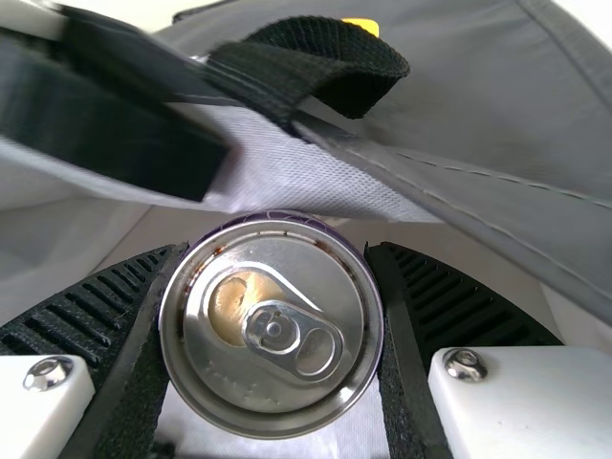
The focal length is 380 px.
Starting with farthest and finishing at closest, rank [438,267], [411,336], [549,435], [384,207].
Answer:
[384,207]
[438,267]
[411,336]
[549,435]

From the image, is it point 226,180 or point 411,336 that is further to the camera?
point 226,180

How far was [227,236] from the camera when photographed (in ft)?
0.307

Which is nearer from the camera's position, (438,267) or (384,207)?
(438,267)

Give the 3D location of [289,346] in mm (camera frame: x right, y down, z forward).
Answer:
(-4, 29, 91)

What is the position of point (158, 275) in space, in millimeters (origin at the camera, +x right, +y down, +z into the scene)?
(-39, 12, 99)

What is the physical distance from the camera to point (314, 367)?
3.60 inches

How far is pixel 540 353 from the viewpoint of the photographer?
6.6 centimetres

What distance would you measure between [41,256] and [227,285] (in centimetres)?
12.6

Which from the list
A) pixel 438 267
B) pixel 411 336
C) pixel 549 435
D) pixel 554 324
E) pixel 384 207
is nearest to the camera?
pixel 549 435

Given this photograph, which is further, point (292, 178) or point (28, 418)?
point (292, 178)

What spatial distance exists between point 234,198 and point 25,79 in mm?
69

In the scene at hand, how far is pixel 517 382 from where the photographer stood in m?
0.061

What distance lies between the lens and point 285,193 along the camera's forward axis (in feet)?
0.427

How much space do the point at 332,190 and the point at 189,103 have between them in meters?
0.053

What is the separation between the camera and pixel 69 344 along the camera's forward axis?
0.075 metres

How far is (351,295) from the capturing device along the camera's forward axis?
9.3 cm

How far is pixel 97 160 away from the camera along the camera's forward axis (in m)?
0.104

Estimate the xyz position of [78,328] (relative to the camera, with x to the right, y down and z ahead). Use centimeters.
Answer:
(-4.9, 2.1, 8.0)

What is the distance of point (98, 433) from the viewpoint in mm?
61

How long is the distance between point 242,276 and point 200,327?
0.016 m

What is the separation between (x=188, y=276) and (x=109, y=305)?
0.062ft

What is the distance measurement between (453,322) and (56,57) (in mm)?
115
